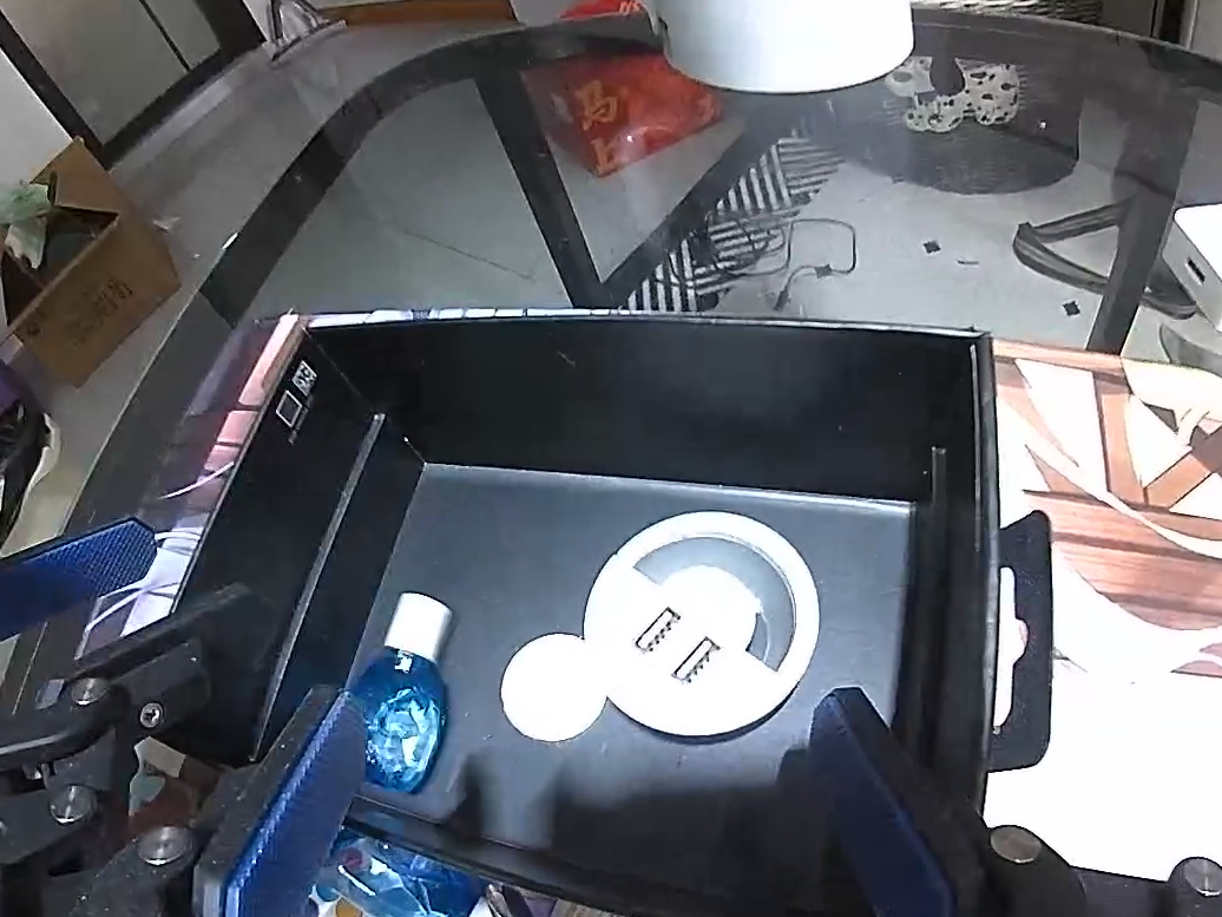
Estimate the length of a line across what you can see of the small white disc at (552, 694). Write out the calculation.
Real size: about 3.0 cm
Edge pixels: (548, 633), (556, 742)
Size in the image = sqrt((556 - 548)^2 + (742 - 633)^2) = 109 px
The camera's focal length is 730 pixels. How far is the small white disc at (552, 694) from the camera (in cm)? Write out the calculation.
Depth = focal length * real size / size in the image = 730 * 3.0 / 109 = 20.1 cm
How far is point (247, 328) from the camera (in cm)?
32.5
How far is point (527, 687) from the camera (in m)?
0.191
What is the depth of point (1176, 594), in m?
0.154
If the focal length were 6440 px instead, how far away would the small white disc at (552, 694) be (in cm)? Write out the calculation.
Depth = focal length * real size / size in the image = 6440 * 3.0 / 109 = 177.2 cm
